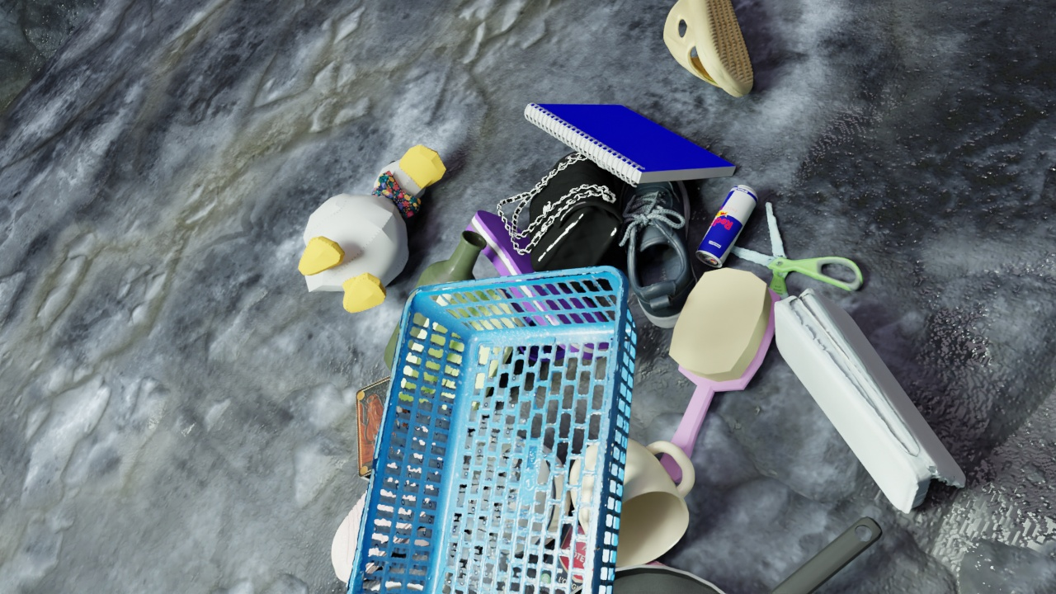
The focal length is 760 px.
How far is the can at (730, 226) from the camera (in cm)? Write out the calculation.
Edges: (748, 186), (706, 264)
True size parallel to the image plane ≈ 9.9 cm
Size in the image = sqrt((748 - 706)^2 + (264 - 186)^2) = 89 px
Depth = focal length * true size / size in the image = 760 * 9.9 / 89 = 84.5 cm
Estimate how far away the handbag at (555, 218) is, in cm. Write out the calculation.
Edges: (497, 211), (622, 211)
True size parallel to the image plane ≈ 14.6 cm
Size in the image = 622 - 497 = 125 px
Depth = focal length * true size / size in the image = 760 * 14.6 / 125 = 88.8 cm
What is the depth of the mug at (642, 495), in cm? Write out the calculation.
Edges: (632, 439), (632, 566)
True size parallel to the image plane ≈ 12.2 cm
Size in the image = 566 - 439 = 127 px
Depth = focal length * true size / size in the image = 760 * 12.2 / 127 = 73.0 cm
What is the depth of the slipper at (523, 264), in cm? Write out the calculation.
Edges: (469, 221), (609, 305)
True size parallel to the image plane ≈ 19.3 cm
Size in the image = sqrt((609 - 469)^2 + (305 - 221)^2) = 163 px
Depth = focal length * true size / size in the image = 760 * 19.3 / 163 = 90.0 cm
